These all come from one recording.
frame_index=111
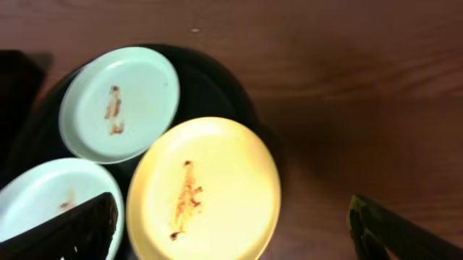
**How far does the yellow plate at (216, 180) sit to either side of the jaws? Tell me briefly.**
Something like 0.016m to the left.

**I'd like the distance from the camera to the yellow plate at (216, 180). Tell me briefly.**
Maybe 0.281m.

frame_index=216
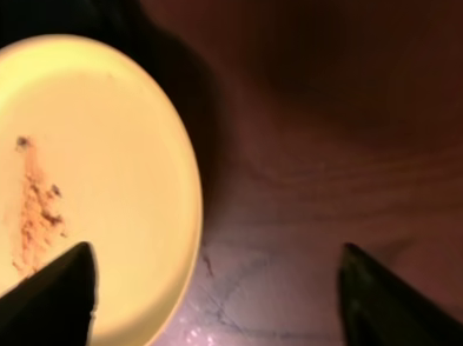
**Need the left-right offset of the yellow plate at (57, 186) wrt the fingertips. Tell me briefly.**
0.094m to the left, approximately.

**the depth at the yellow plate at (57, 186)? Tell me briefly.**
Depth: 0.228m.

